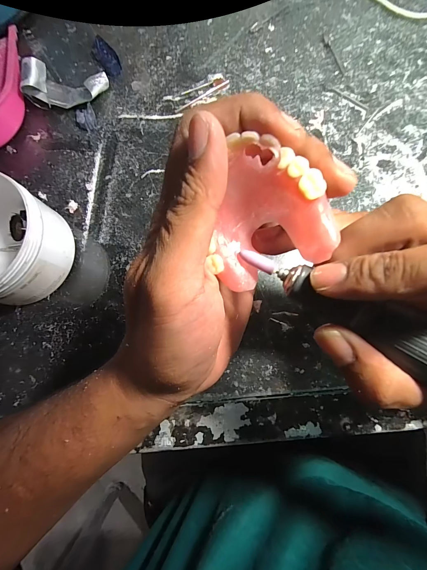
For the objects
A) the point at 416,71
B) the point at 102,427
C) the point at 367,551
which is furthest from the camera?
the point at 416,71

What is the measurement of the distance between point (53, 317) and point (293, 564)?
0.26m

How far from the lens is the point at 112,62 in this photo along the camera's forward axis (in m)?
0.27

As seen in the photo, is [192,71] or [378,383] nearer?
[378,383]

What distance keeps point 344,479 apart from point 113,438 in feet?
1.00

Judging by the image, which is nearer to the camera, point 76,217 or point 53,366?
point 53,366

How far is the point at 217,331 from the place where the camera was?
0.377ft

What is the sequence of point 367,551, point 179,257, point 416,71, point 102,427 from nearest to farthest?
point 179,257 → point 102,427 → point 367,551 → point 416,71

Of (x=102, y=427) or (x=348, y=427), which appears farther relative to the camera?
(x=348, y=427)

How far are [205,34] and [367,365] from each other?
1.099 ft

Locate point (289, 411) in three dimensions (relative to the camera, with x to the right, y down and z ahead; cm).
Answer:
(5.9, 9.7, 21.0)

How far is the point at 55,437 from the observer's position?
0.14 metres

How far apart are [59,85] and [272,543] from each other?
43.9 centimetres

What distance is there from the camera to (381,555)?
0.19m

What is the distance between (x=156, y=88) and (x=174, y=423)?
1.004 feet

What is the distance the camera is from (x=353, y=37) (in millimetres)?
264

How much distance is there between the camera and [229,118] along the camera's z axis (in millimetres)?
104

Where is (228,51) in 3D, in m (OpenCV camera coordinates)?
(0.015, -0.231, 0.269)

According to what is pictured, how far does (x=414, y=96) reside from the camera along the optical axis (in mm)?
250

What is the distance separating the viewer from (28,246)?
0.595 ft

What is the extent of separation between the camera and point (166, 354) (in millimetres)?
108

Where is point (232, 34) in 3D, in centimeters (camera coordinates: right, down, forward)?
(1.9, -25.1, 27.1)

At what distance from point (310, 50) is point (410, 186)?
164mm
